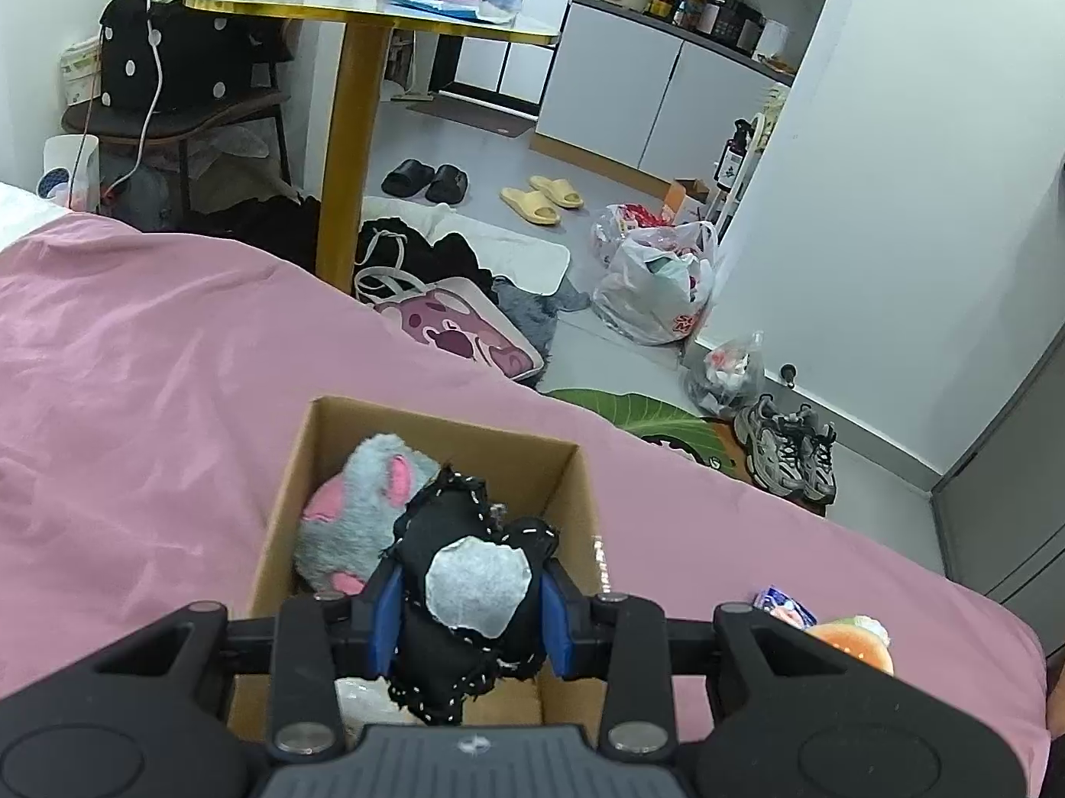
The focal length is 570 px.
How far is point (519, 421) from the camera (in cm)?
44.1
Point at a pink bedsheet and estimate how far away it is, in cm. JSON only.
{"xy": [81, 431], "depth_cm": 34.0}
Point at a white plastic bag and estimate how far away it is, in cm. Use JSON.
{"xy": [654, 293], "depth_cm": 125.9}
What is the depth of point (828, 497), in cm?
107.3
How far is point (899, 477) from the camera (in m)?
1.277
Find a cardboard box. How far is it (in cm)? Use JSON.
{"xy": [539, 476], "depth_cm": 32.5}
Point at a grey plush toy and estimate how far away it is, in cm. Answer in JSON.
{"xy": [348, 518], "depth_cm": 25.6}
